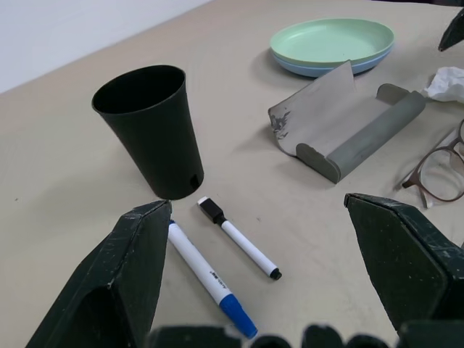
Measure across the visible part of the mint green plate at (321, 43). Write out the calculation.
Physical size ~ 18.3 cm
Edges: (270, 43), (392, 43)
Apparent size = 392 - 270 = 122 px
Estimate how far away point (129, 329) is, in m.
0.06
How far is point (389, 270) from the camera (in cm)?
7.8
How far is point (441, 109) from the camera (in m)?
0.33
